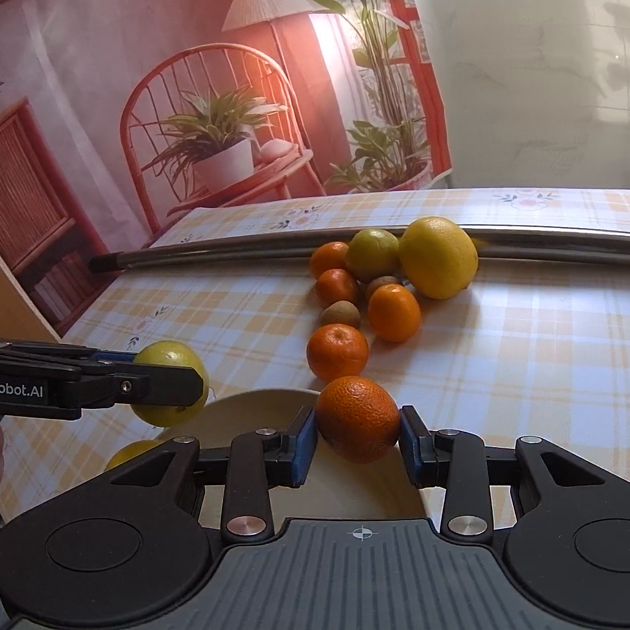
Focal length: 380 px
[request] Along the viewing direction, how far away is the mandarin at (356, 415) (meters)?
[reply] 0.122 m
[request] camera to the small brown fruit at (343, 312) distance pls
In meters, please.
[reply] 0.264 m
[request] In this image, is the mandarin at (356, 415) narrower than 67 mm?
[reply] yes
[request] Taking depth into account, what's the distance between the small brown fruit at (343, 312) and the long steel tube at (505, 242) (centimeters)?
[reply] 13.9 cm
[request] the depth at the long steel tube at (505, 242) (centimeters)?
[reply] 27.6 cm
